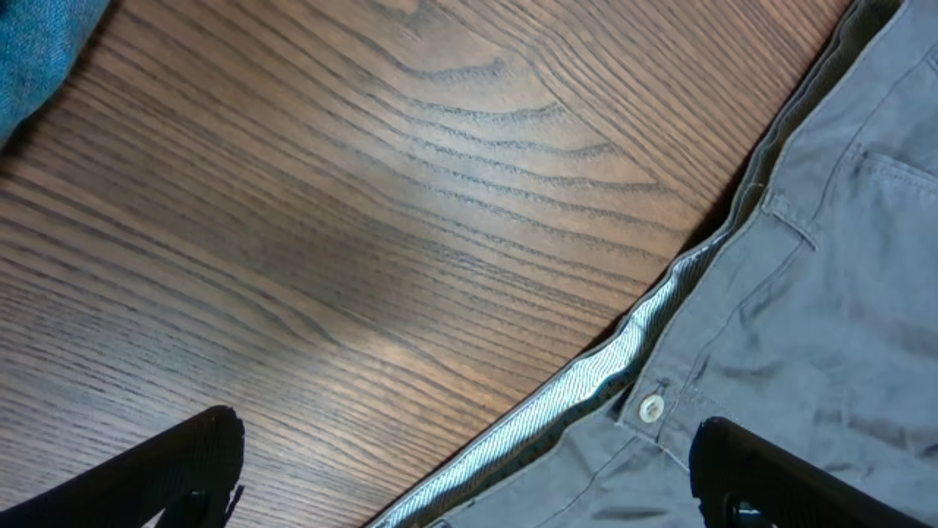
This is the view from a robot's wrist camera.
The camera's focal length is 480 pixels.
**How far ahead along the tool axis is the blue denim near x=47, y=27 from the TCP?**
7.5 centimeters

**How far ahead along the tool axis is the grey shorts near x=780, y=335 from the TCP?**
15.5 centimeters

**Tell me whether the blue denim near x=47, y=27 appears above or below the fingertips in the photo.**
above

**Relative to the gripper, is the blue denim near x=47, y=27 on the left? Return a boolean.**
true

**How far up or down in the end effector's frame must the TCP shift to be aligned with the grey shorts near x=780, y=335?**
down: 8.3 centimeters

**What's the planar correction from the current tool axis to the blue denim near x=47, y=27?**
left: 11.6 centimeters and up: 7.4 centimeters

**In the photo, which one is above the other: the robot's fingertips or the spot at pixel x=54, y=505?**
the robot's fingertips

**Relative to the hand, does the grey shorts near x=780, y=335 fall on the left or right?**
right

